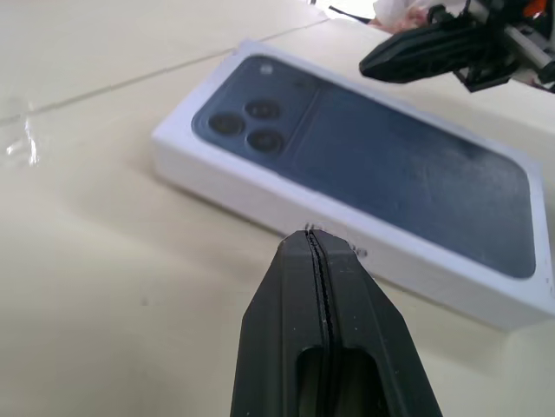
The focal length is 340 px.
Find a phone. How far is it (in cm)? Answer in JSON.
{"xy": [444, 188], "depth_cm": 15.1}
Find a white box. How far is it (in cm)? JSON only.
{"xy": [238, 184], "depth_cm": 13.7}
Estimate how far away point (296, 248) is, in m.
0.082
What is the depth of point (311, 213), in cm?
12.9
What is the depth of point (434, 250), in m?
0.127
